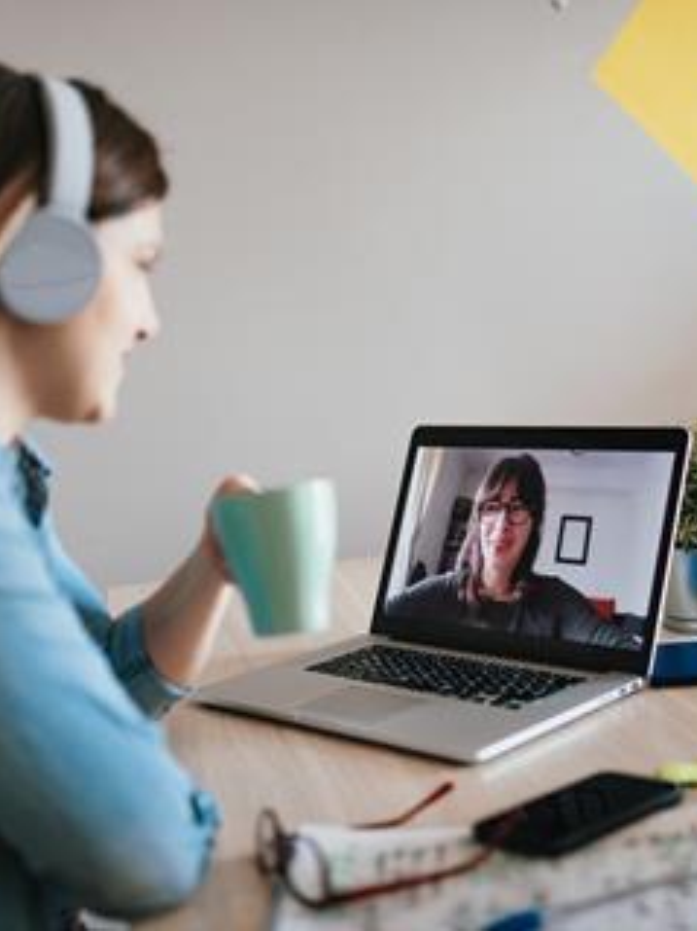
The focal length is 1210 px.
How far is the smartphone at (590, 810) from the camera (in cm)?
82.3
